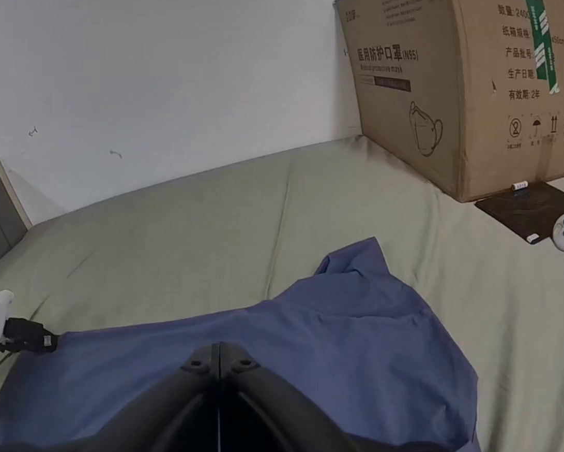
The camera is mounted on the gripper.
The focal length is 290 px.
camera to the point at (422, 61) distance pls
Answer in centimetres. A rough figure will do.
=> ~54 cm
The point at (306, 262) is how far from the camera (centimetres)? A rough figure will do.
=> ~48 cm
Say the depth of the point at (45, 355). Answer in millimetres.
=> ~343 mm
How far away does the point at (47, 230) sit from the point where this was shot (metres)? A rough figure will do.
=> ~0.90 m
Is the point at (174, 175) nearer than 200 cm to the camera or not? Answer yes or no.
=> yes
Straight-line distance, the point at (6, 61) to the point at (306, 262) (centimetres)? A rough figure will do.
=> ~135 cm
